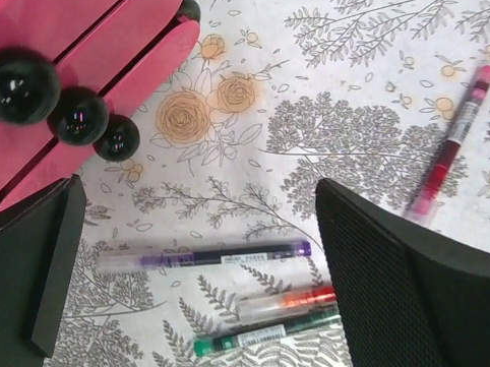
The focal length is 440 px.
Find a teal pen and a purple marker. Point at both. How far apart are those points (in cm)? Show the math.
Teal pen: pixel (268, 331), depth ~ 27.3 cm
Purple marker: pixel (116, 264), depth ~ 29.0 cm
Gap in the image plane ~ 10.6 cm
Depth gap = 29.0 - 27.3 = 1.7 cm
Distance = sqrt(gap in the image plane**2 + depth gap**2) = sqrt(10.6**2 + 1.7**2) = 10.7 cm
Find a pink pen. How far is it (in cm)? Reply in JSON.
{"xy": [421, 209], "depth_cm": 27.7}
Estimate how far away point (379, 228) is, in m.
0.096
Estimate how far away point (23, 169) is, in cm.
25.2
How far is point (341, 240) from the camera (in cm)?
12.1
